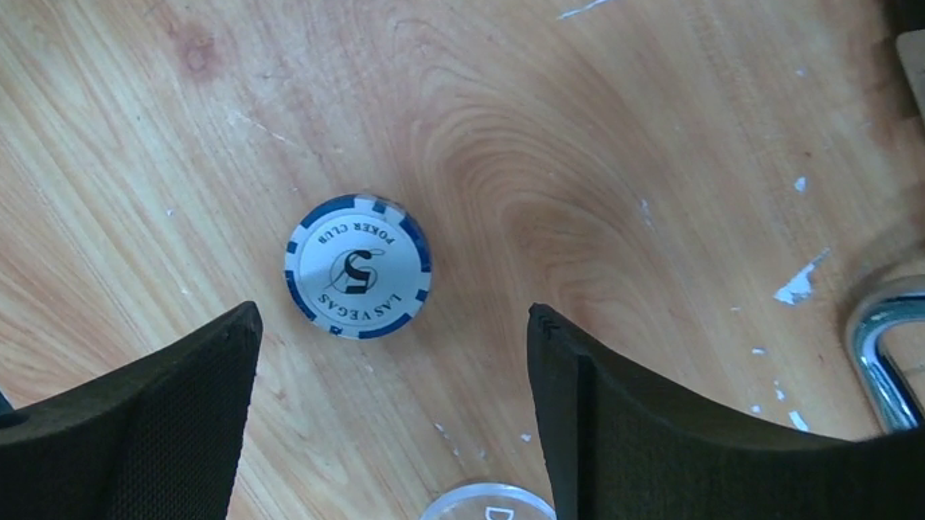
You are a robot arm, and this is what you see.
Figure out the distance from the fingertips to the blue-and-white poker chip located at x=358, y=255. Around 20 mm, I'd say.
